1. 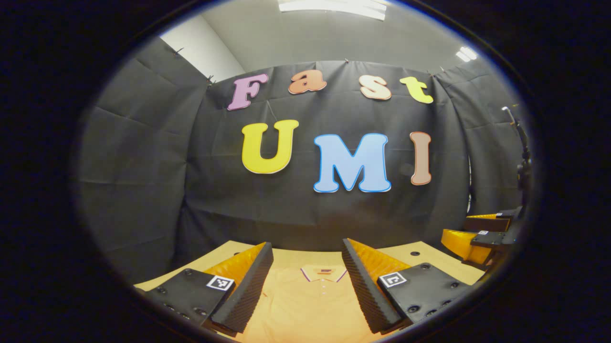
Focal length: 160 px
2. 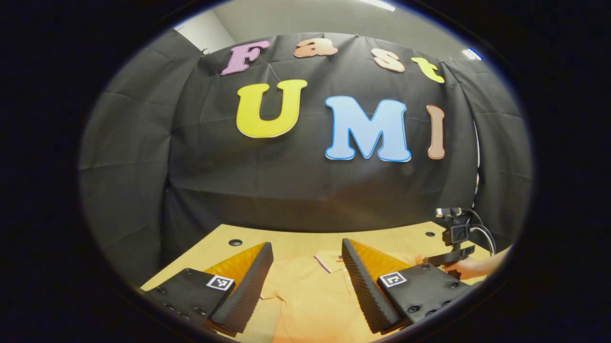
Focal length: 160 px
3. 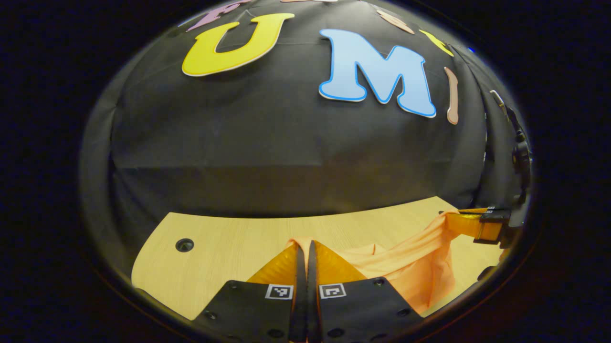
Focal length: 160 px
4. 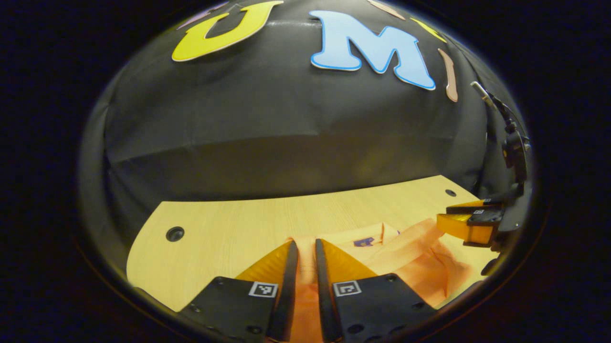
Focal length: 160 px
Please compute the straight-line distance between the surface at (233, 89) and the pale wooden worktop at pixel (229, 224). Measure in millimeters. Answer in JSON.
{"value_mm": 327}
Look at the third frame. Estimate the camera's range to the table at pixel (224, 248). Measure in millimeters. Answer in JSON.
{"value_mm": 282}
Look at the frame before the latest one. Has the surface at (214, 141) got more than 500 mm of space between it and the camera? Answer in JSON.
{"value": false}
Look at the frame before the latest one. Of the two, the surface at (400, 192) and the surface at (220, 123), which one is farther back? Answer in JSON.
{"value": "surface at (400, 192)"}
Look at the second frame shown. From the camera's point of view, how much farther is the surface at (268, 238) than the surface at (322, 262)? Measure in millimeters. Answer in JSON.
{"value_mm": 147}
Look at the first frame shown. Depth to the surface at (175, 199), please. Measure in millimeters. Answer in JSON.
{"value_mm": 782}
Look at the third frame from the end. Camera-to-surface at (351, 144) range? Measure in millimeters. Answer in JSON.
{"value_mm": 609}
